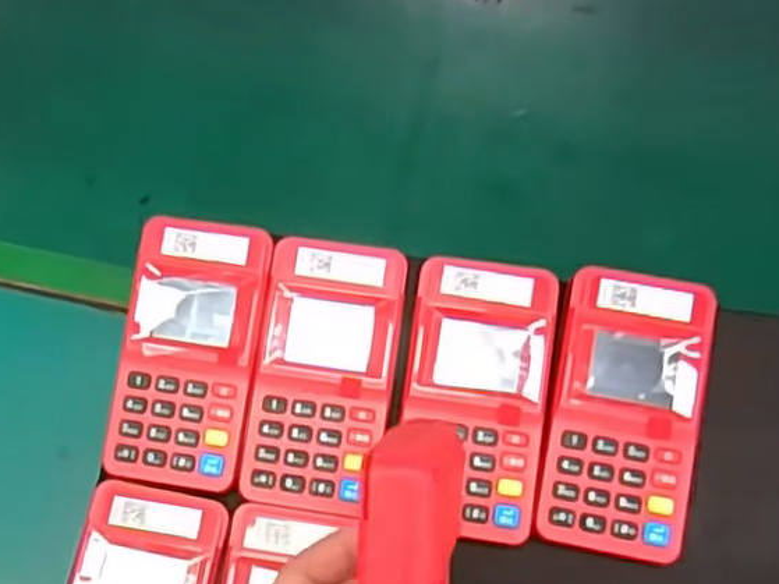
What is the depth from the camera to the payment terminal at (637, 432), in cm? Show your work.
Opposite edges: (648, 275), (607, 554)
Physical size parallel to the image plane ≈ 12.4 cm
Size in pixels = sqrt((648 - 607)^2 + (554 - 275)^2) = 282 px
Focal length ≈ 910 px
Distance from the camera = focal length * physical size / size in pixels = 910 * 12.4 / 282 = 40.0 cm
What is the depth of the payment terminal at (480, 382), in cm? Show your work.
Opposite edges: (500, 264), (463, 537)
Physical size parallel to the image plane ≈ 12.2 cm
Size in pixels = sqrt((500 - 463)^2 + (537 - 264)^2) = 275 px
Distance from the camera = focal length * physical size / size in pixels = 910 * 12.2 / 275 = 40.4 cm
